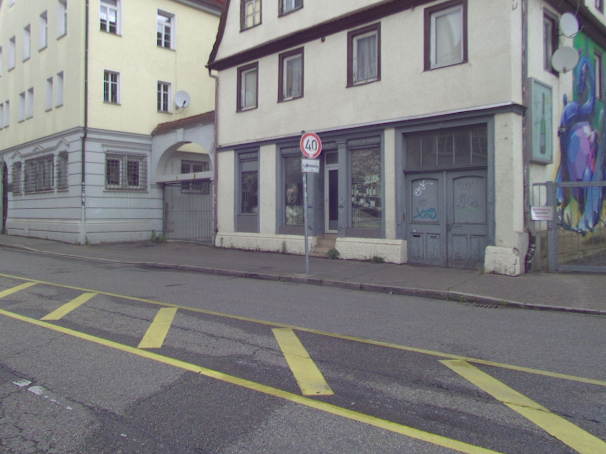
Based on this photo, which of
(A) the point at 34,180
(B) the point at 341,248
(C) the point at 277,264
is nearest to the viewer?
(C) the point at 277,264

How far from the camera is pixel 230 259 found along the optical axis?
45.9 ft

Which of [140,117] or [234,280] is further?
[140,117]

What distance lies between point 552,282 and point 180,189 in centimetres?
1564

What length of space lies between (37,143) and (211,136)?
927 cm

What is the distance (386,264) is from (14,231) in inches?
765

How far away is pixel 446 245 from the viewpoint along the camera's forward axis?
12325 mm

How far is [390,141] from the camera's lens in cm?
1294

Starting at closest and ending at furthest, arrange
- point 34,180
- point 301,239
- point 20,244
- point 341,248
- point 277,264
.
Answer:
point 277,264 < point 341,248 < point 301,239 < point 20,244 < point 34,180

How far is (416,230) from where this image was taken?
12825 millimetres

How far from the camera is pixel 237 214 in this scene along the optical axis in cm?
1675

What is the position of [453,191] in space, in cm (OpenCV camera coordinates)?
(359, -87, 1222)

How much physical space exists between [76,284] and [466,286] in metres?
7.59

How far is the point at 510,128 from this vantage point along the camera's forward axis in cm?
1110

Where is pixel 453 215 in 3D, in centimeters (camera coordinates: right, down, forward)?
(359, -28, 1222)

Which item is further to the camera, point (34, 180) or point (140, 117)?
point (34, 180)

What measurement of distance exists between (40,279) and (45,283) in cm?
87

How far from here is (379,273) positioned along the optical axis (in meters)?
11.3

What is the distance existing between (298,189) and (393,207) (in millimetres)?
3383

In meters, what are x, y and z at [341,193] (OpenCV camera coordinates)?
(1.07, -0.96, 13.98)

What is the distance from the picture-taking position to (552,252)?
12.5 metres

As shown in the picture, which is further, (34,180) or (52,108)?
(34,180)

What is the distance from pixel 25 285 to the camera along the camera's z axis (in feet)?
28.9
